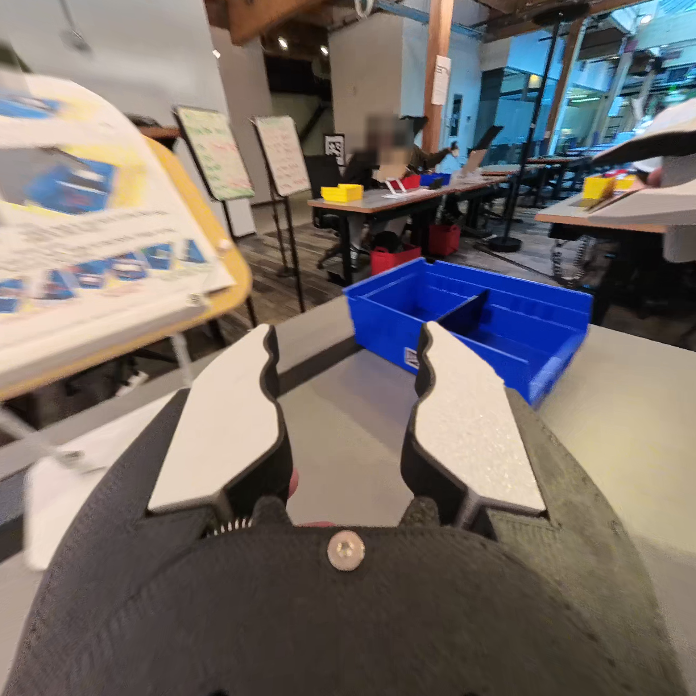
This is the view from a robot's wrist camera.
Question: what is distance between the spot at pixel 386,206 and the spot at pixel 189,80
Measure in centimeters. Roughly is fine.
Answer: Estimated: 328cm.

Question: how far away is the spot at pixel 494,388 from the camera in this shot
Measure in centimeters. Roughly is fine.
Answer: I'd say 9cm.

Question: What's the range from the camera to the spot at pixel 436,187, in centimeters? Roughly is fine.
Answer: Depth: 273cm.

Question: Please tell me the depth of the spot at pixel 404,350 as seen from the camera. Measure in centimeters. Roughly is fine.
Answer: Roughly 43cm.

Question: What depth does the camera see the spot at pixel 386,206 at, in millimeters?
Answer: About 2182mm.

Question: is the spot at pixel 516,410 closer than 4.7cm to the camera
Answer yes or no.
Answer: no

